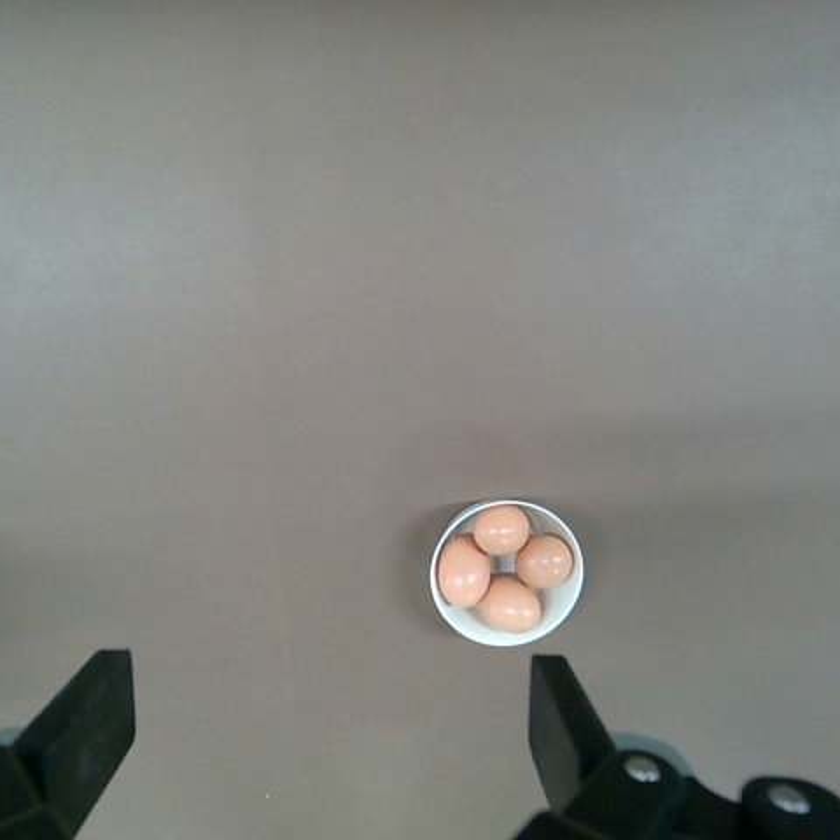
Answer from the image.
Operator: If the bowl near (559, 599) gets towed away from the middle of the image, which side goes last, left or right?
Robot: Left.
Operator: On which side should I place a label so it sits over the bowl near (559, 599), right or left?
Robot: Right.
